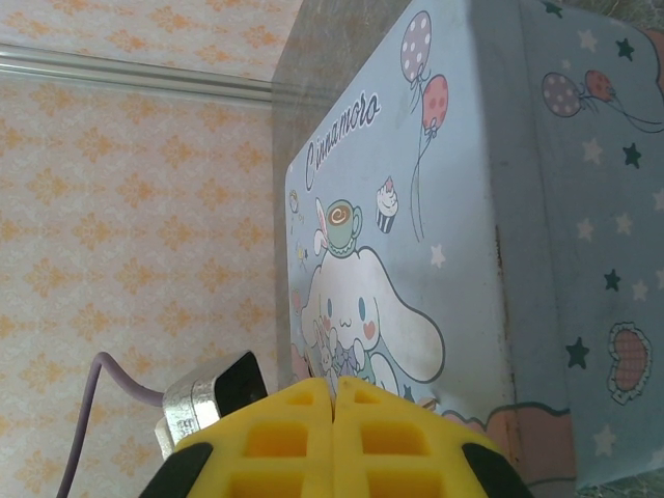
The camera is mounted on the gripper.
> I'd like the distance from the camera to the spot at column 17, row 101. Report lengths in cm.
Approximately 62.3 cm.
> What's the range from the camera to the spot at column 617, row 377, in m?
Approximately 0.086 m.
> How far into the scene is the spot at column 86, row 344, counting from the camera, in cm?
Approximately 62.6 cm.
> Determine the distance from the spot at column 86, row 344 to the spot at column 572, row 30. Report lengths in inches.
Approximately 28.4 in.
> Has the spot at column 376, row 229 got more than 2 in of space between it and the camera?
Yes.
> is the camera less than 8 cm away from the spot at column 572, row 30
No.
